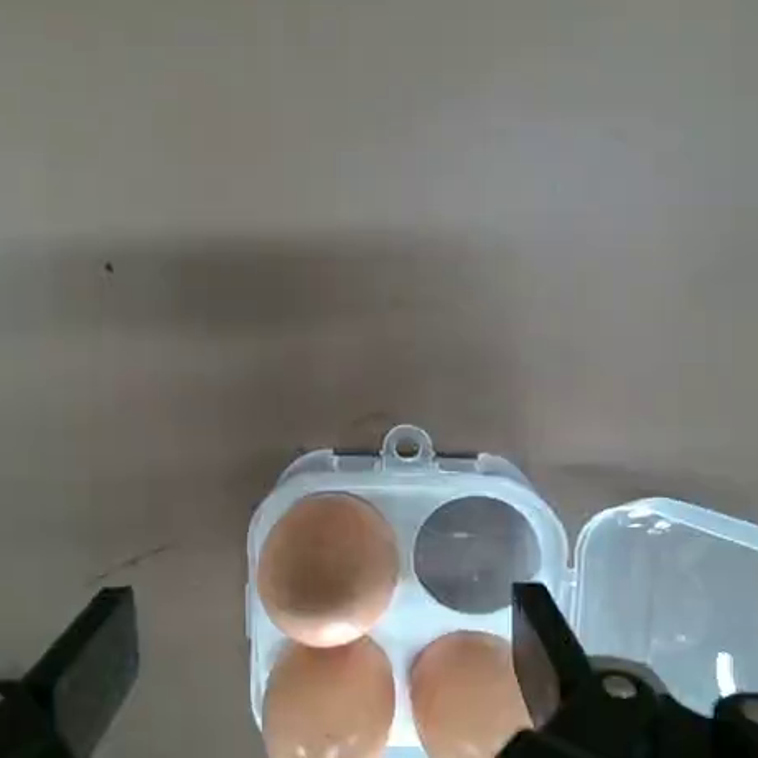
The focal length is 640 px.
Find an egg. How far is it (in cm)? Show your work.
Position in the image: (327, 569)
Endpoints: (293, 639), (362, 502)
Size in pixels = sqrt((362 - 293)^2 + (639 - 502)^2) = 153 px
Physical size ≈ 4.4 cm
Depth = focal length * physical size / size in pixels = 640 * 4.4 / 153 = 18.4 cm
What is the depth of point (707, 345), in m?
0.218
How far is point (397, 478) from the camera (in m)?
0.200
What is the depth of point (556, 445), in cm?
22.7
